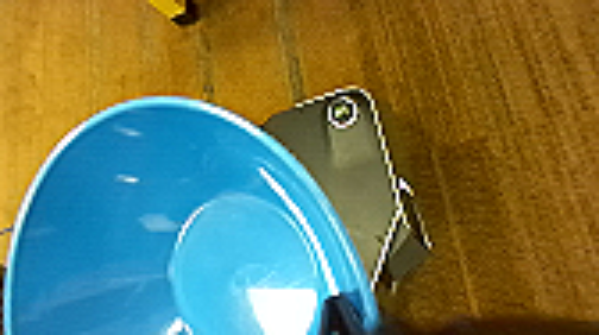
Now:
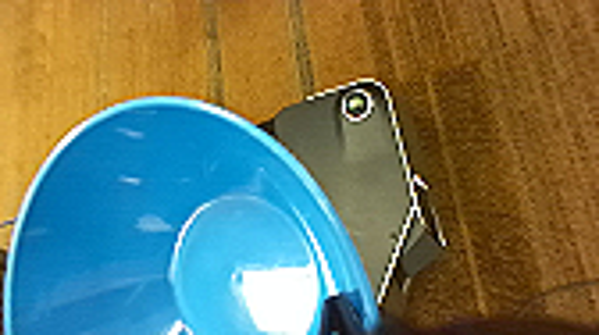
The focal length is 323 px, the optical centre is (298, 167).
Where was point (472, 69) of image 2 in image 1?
[480, 145]
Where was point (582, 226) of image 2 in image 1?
out of view
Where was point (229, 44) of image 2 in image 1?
[227, 99]
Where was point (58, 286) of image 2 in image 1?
moved
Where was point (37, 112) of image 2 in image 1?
[27, 155]
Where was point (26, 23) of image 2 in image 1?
[16, 61]
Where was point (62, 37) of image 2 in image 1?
[52, 78]
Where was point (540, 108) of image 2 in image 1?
[551, 191]
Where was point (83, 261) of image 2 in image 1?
moved
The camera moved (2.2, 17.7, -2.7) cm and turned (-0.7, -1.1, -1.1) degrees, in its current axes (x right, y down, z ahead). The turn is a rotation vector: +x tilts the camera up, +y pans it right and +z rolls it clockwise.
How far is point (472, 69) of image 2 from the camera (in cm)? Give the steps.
In image 1: (480, 145)
Lens distortion: small
Corrected for the turn = (480, 145) rotated by (0.7, 1.1, 1.1) degrees = (489, 144)
Shift in y = 144 - 69 = 75 px
Pixels from centre = 144 - 167 = -23 px
Depth = (focal length * move down - pixels from centre * move ahead) / shift = (323 * 17.7 - (-23) * (-2.7)) / 75 = (5717.1 - 62.1) / 75 = 5655 / 75 = 75.4 cm
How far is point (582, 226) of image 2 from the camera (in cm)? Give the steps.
In image 1: out of view, so can't triangulate
Estimated depth ~ 62.3 cm
